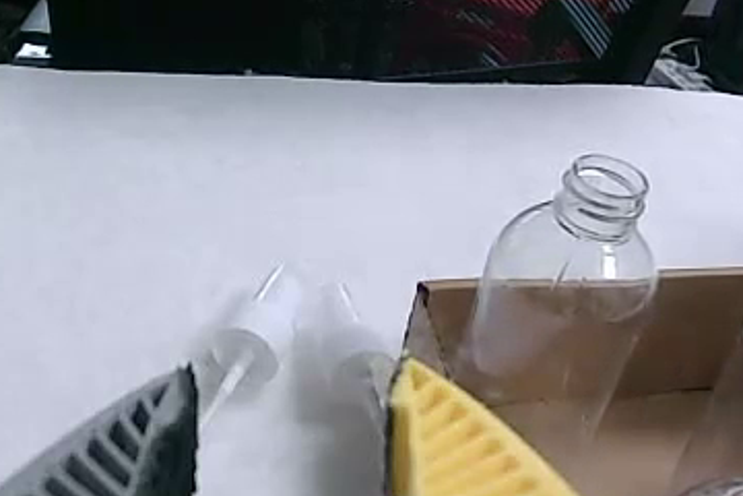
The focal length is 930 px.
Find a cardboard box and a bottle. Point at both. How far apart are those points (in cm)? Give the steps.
Cardboard box: pixel (702, 306), depth ~ 31.4 cm
Bottle: pixel (568, 284), depth ~ 23.9 cm
Offset across the image ~ 7.0 cm
Depth offset = 31.4 - 23.9 = 7.5 cm
Total distance = sqrt(offset across the image**2 + depth offset**2) = sqrt(7.0**2 + 7.5**2) = 10.3 cm
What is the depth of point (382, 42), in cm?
69.7
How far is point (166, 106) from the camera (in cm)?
48.0
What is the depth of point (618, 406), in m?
0.329
